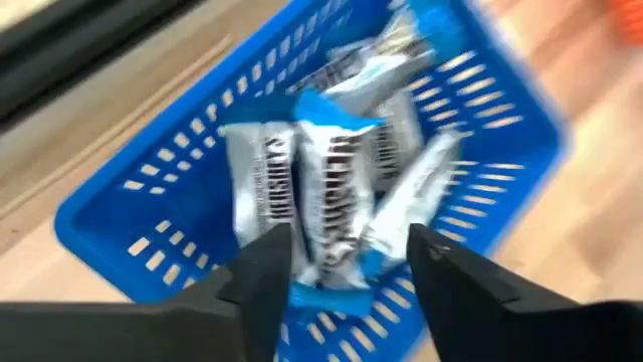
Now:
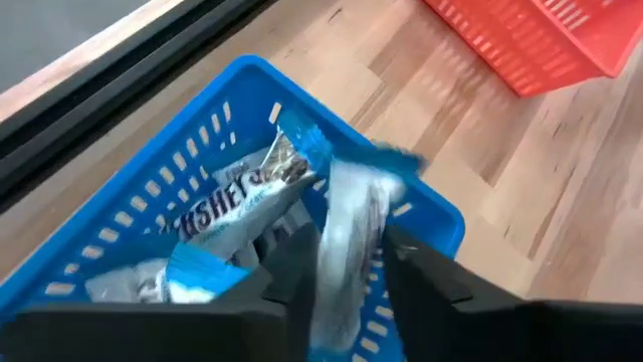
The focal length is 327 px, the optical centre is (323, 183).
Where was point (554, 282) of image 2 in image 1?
[596, 229]
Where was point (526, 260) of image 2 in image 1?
[579, 205]
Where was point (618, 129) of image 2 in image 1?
out of view
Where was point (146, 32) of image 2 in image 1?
out of view
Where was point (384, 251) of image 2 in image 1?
on the gripper
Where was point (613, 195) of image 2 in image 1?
out of view
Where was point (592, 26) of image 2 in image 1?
out of view
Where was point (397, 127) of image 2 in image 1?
hidden
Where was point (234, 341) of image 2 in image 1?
on the gripper
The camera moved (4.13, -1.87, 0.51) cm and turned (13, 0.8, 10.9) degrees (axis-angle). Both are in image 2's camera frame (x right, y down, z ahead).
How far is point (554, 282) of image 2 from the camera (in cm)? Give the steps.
In image 1: (596, 229)
Lens distortion: small
Corrected for the turn = (596, 229) rotated by (-13, -0.8, -10.9) degrees = (610, 252)
Disparity in x = 610 - 554 = 56 px
Pixels from centre = 610 - 323 = 287 px
Depth = (focal length · move right - pixels from centre · move ahead) / disparity = (327 · 4.13 - 287 · 0.51) / 56 = (1350.51 - 146.37) / 56 = 1204.14 / 56 = 21.5 cm
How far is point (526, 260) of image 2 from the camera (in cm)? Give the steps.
In image 1: (579, 205)
Lens distortion: small
Corrected for the turn = (579, 205) rotated by (-13, -0.8, -10.9) degrees = (584, 231)
Disparity in x = 584 - 526 = 58 px
Pixels from centre = 584 - 323 = 261 px
Depth = (focal length · move right - pixels from centre · move ahead) / disparity = (327 · 4.13 - 261 · 0.51) / 58 = (1350.51 - 133.11) / 58 = 1217.4 / 58 = 21.0 cm
